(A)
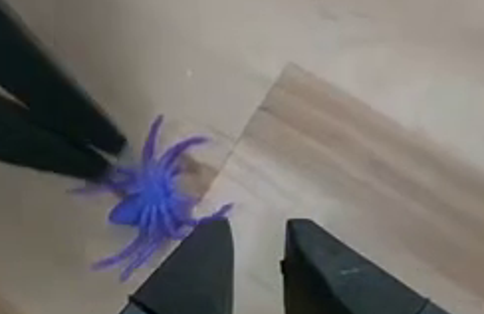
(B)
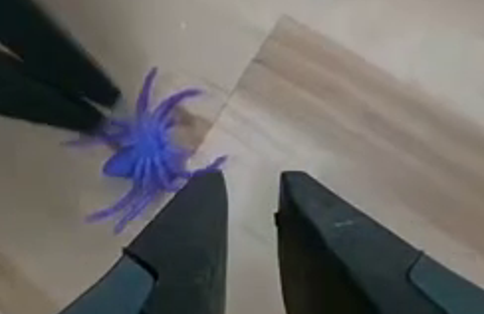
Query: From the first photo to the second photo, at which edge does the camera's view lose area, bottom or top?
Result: top
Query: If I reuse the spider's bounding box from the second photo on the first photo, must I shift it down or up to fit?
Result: down
